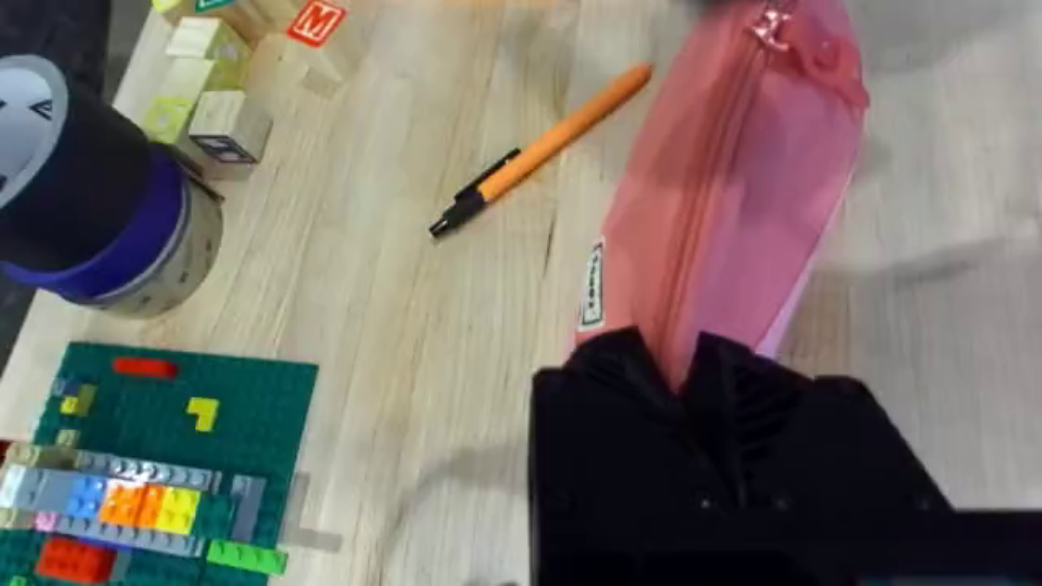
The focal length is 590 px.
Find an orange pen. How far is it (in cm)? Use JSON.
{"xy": [546, 144], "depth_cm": 30.6}
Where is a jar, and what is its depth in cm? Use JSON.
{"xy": [82, 202], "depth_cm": 27.3}
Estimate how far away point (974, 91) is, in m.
0.275
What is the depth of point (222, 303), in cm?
32.9
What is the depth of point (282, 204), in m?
0.342
